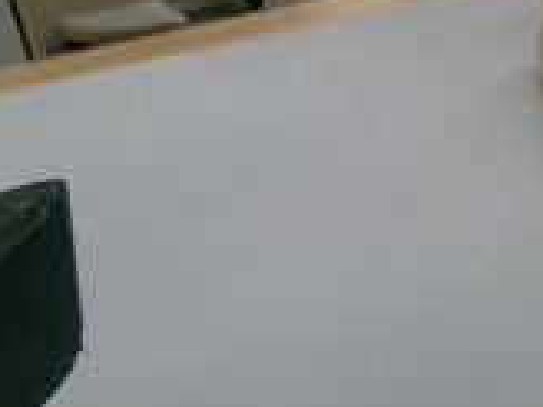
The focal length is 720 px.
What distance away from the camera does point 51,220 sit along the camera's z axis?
8.8cm

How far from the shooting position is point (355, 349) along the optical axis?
0.224 m

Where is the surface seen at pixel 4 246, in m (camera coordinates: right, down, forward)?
(-0.028, 0.005, 0.080)

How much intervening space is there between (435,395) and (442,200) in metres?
0.096

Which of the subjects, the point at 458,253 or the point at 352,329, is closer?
the point at 352,329

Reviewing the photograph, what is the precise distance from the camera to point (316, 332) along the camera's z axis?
0.232m

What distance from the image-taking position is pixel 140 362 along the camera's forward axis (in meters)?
0.232

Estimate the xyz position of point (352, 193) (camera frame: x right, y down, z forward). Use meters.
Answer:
(0.033, -0.004, 0.292)

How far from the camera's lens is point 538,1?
1.437ft

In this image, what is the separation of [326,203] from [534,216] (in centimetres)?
8.1

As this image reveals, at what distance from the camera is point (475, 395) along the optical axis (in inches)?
7.98

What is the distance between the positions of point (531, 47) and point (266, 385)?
26.0 centimetres

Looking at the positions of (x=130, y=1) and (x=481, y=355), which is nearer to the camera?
(x=481, y=355)

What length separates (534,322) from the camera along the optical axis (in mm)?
221

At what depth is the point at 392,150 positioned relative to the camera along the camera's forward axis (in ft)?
1.031

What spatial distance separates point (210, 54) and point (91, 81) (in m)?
0.070

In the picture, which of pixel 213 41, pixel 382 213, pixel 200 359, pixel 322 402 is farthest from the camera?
pixel 213 41

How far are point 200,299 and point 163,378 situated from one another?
35mm

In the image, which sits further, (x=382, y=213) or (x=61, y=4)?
(x=61, y=4)

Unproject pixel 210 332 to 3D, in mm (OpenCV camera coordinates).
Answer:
(-19, 42, 239)

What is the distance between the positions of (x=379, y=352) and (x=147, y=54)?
0.336m

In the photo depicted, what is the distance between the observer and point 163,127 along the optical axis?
36.1 cm

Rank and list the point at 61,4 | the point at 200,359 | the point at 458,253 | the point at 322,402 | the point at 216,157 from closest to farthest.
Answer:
the point at 322,402 → the point at 200,359 → the point at 458,253 → the point at 216,157 → the point at 61,4
